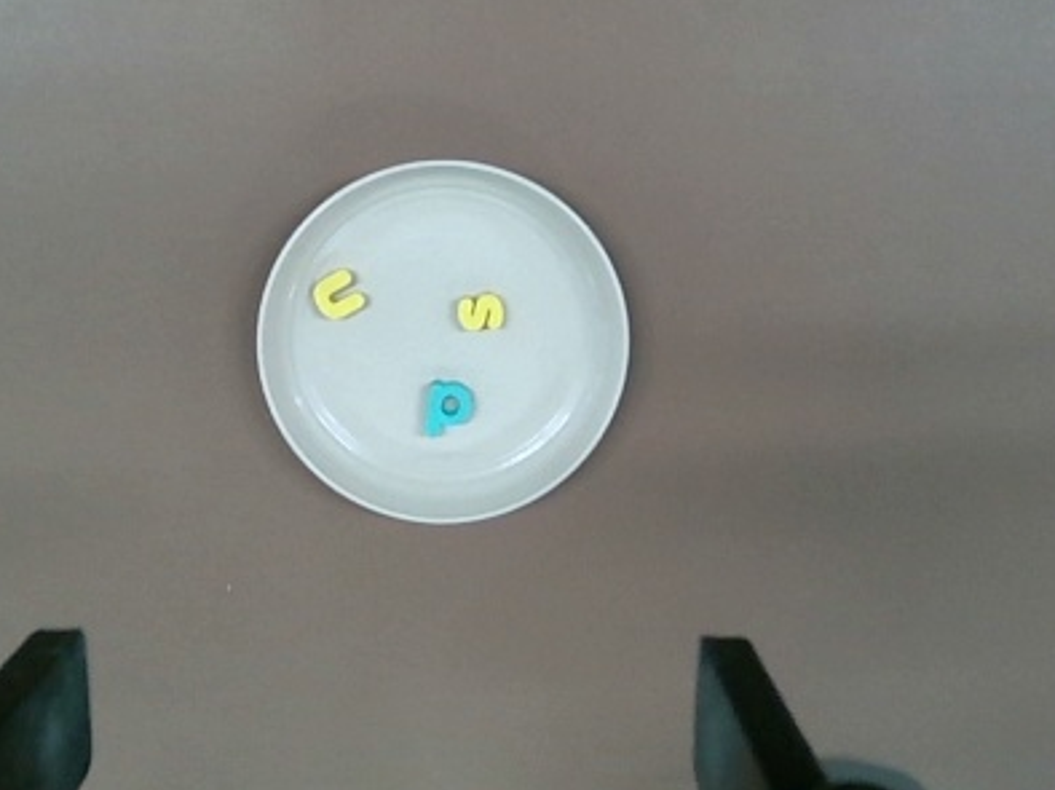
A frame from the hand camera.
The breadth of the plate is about 198 mm.
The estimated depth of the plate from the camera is 569 mm.
